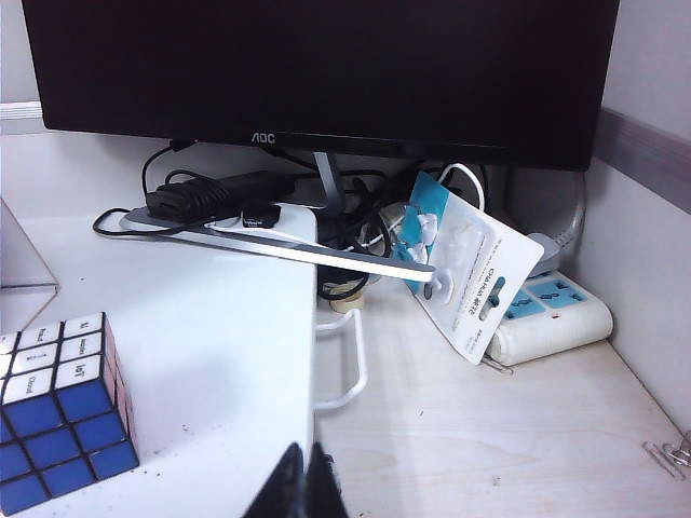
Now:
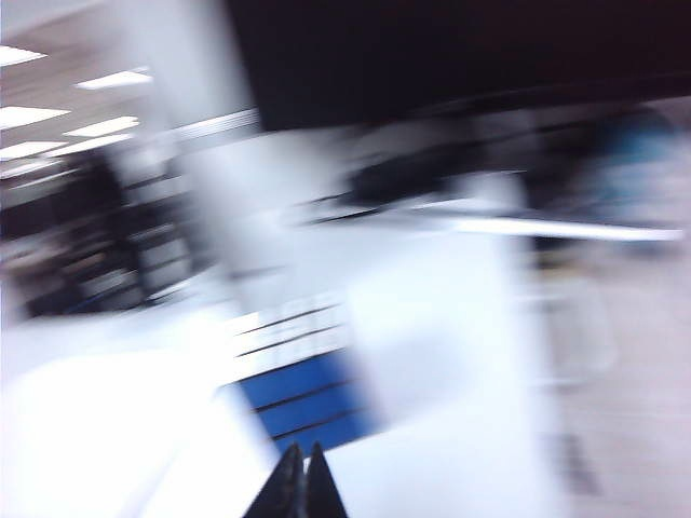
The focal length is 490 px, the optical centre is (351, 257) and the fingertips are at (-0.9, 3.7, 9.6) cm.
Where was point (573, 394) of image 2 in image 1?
[332, 417]
